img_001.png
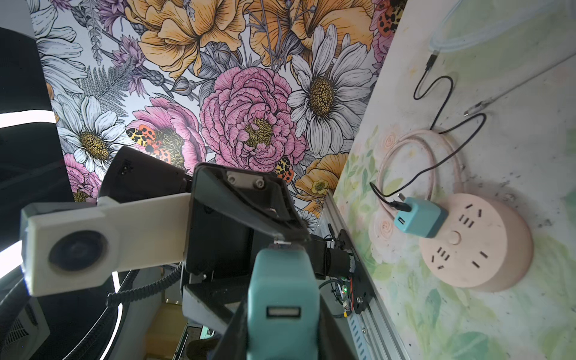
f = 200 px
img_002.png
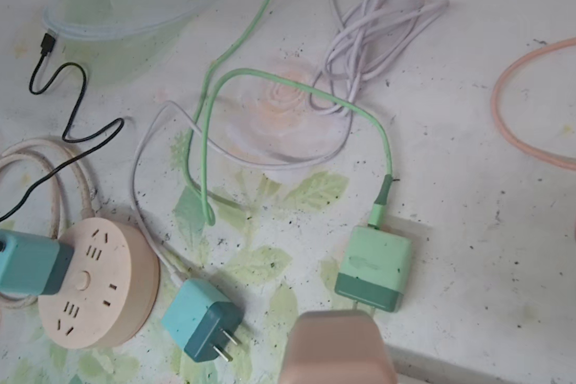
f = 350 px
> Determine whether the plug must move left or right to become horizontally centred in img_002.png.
Right.
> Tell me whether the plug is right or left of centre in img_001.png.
Right.
